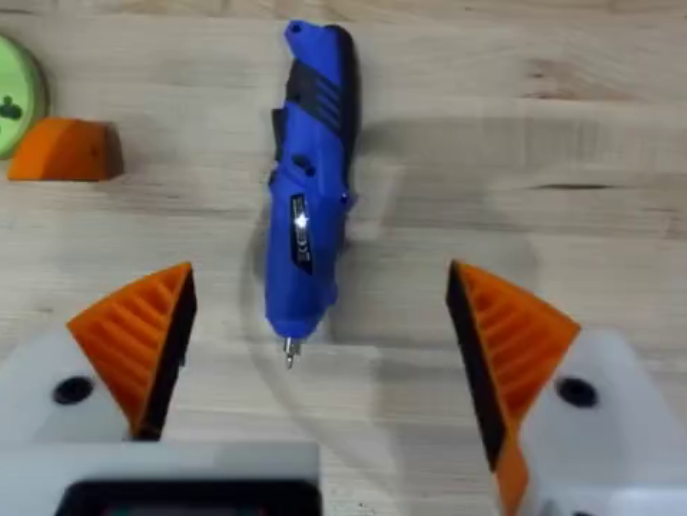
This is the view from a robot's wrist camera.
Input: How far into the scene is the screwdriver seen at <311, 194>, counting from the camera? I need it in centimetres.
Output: Approximately 32.7 centimeters.
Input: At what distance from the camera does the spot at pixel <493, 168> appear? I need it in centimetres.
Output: Approximately 36.9 centimeters.
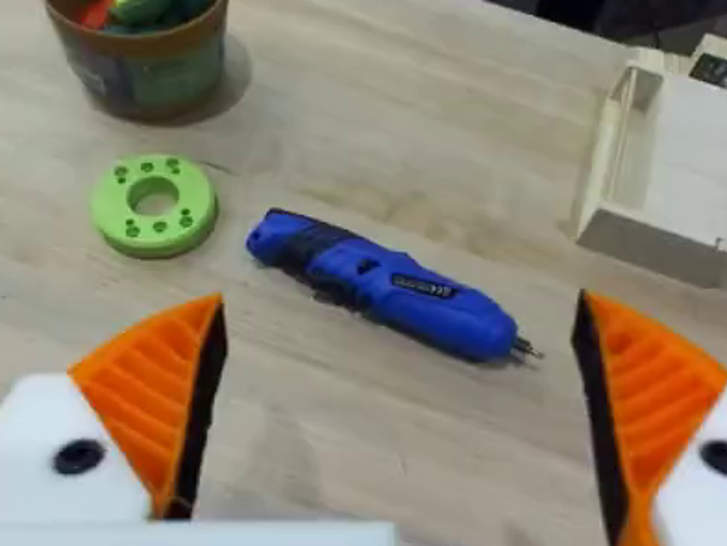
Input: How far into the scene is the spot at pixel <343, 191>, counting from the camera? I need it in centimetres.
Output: Approximately 56.0 centimeters.
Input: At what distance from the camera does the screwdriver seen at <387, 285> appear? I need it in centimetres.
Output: Approximately 47.1 centimeters.
